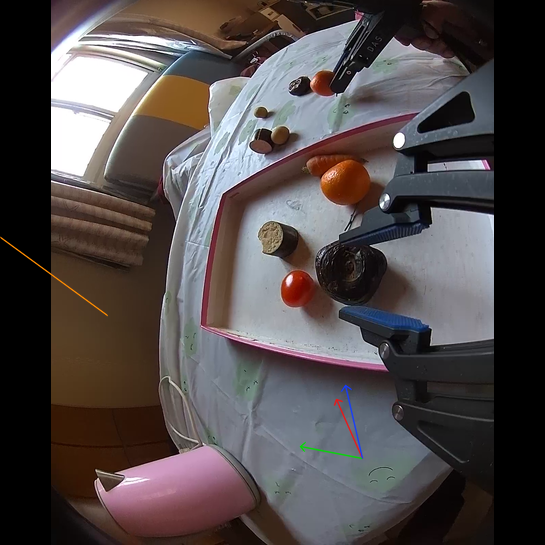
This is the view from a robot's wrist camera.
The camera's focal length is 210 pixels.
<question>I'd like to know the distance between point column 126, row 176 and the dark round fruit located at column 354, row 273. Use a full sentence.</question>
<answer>In the real scene, point column 126, row 176 and the dark round fruit located at column 354, row 273 are separated by 43.9 in, point to point.</answer>
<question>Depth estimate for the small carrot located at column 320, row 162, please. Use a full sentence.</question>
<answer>The small carrot located at column 320, row 162 has a depth from the camera of 7.1 in.</answer>
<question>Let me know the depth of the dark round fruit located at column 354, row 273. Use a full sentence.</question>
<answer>The camera is separated from the dark round fruit located at column 354, row 273 by 5.3 in.</answer>
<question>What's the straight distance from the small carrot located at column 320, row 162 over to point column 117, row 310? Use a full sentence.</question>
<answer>The Euclidean distance from the small carrot located at column 320, row 162 to point column 117, row 310 measures 51.8 in.</answer>
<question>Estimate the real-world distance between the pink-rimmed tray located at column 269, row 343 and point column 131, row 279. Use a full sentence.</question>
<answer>Taking depth into account, the pink-rimmed tray located at column 269, row 343 and point column 131, row 279 are 46.7 in apart.</answer>
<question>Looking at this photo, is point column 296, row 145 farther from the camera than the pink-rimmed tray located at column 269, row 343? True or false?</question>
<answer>true</answer>
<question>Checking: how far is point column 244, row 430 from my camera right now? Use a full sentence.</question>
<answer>The estimated depth of point column 244, row 430 from the camera is 8.4 in.</answer>
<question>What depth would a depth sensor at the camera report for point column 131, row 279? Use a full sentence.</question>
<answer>Seen from the camera, point column 131, row 279 lies at a depth of 37.8 in.</answer>
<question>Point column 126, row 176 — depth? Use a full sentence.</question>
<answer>In this image, the depth of point column 126, row 176 is roughly 27.5 in.</answer>
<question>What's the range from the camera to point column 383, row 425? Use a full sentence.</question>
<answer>The camera is separated from point column 383, row 425 by 4.7 in.</answer>
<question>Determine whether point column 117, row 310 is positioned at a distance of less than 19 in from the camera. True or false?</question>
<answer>false</answer>
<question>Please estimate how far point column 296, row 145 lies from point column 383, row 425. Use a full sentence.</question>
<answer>Measured in 3D, the distance from point column 296, row 145 to point column 383, row 425 is 12.5 in.</answer>
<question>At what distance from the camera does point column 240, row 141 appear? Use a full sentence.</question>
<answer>The picture puts point column 240, row 141 at a depth of 13.4 in.</answer>
